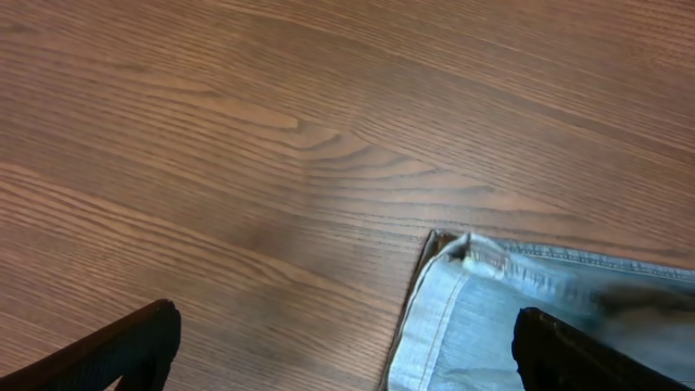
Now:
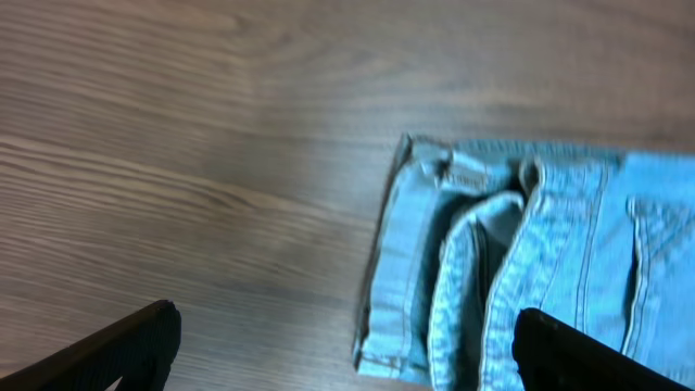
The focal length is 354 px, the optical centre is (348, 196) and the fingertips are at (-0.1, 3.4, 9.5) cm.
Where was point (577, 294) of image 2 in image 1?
out of view
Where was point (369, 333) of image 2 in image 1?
out of view
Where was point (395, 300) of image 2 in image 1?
[411, 384]
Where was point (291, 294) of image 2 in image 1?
[315, 367]
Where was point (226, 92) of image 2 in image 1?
[281, 179]
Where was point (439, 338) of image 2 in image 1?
out of view
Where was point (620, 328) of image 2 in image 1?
out of view
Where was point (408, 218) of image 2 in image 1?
[431, 306]
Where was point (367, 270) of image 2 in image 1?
[388, 352]
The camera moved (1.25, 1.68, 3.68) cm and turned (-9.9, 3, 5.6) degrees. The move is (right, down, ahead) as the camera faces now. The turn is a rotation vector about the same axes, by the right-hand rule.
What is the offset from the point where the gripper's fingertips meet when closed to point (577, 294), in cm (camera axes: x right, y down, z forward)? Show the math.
Same point in image 1: out of view, so can't triangulate
Depth ≈ 24.9 cm
Right of the camera ≈ 16.3 cm
Down from the camera ≈ 7.0 cm
Offset = (right, down, depth) - fingertips = (16.3, 7.0, 24.9) - (-0.1, 3.4, 9.5) = (16.4, 3.6, 15.4) cm
Would the fingertips close on that exact spot? no
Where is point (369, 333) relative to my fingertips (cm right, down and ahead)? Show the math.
Same point in image 1: out of view, so can't triangulate
Depth ≈ 27.7 cm
Right of the camera = (x - centre x) × depth / focal length = (369 - 348) × 27.7 / 354 = 1.6 cm
Down from the camera = (y - centre y) × depth / focal length = (333 - 196) × 27.7 / 354 = 10.7 cm
Offset = (right, down, depth) - fingertips = (1.6, 10.7, 27.7) - (-0.1, 3.4, 9.5) = (1.7, 7.3, 18.2) cm
Would the fingertips close on that exact spot? no
